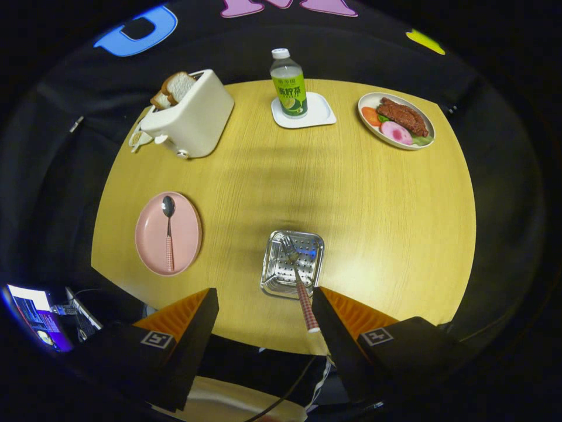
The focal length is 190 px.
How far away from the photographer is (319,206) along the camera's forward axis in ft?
1.129

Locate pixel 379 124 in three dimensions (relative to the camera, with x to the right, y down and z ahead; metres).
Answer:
(0.224, -0.223, 0.350)

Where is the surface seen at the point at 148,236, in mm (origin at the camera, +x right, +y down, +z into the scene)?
(-327, 70, 390)

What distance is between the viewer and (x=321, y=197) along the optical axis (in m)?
0.348

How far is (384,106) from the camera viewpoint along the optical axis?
1.100ft

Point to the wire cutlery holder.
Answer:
(290,260)

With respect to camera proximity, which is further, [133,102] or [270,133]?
[133,102]

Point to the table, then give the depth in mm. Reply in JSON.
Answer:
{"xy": [384, 234], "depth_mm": 305}

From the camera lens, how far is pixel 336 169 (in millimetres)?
357

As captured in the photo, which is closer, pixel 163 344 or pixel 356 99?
pixel 163 344

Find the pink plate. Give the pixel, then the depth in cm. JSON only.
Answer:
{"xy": [153, 234], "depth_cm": 39.1}

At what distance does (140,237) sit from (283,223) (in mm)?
353

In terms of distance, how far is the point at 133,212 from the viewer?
0.431 metres

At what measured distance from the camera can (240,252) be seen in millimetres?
353

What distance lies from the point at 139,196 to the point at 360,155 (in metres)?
0.582

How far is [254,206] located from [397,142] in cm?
33.3

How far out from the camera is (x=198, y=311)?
0.321 feet

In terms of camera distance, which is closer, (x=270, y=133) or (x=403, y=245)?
(x=403, y=245)

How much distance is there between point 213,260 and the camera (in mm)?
360

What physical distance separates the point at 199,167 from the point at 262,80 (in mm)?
438
